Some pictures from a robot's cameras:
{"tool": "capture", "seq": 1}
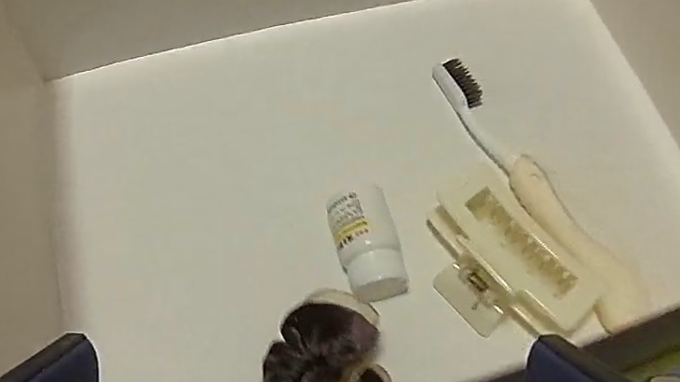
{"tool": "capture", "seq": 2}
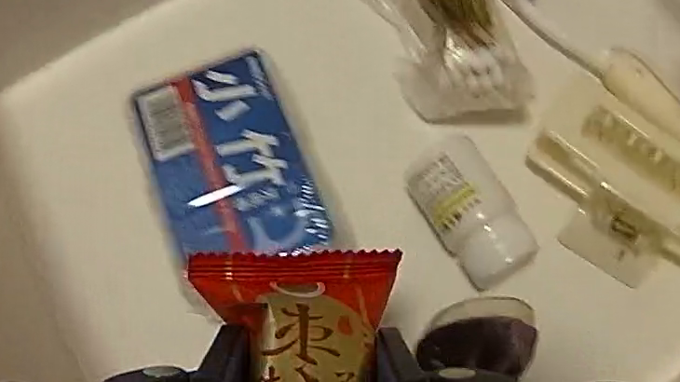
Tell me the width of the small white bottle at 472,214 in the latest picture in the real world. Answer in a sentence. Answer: The real width of the small white bottle at 472,214 in the latest picture is roughly 2.8 cm.
